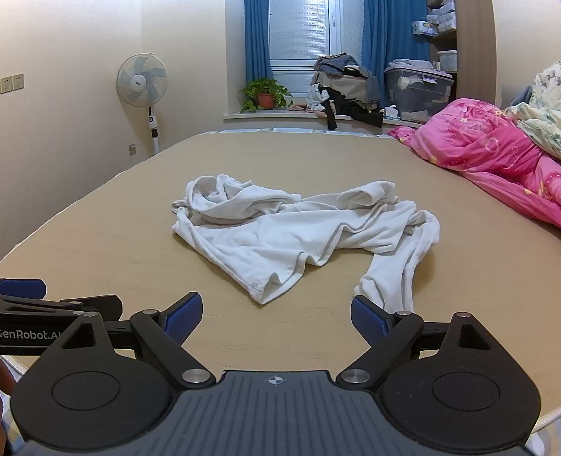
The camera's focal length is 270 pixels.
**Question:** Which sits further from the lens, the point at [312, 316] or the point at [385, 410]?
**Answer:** Depth comparison of the point at [385, 410] and the point at [312, 316]: the farther is the point at [312, 316].

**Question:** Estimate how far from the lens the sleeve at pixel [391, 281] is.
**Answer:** The camera is separated from the sleeve at pixel [391, 281] by 11.2 inches.

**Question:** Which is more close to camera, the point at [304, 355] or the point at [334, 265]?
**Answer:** Looking at the point at [304, 355] and the point at [334, 265], what sits nearer the lens is the point at [304, 355].

